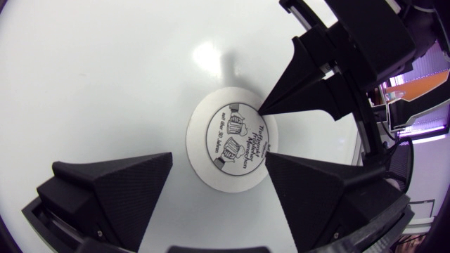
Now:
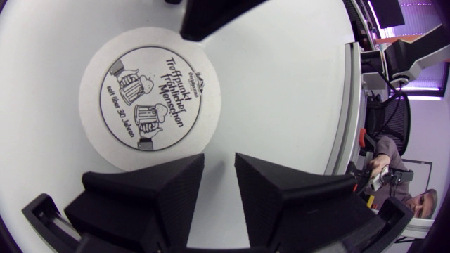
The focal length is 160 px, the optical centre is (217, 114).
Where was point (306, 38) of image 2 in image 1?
hidden
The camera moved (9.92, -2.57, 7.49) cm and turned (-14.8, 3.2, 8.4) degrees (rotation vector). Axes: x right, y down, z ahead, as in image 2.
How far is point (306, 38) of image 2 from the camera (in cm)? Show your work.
In image 1: hidden, so can't triangulate
Depth ≈ 17.6 cm
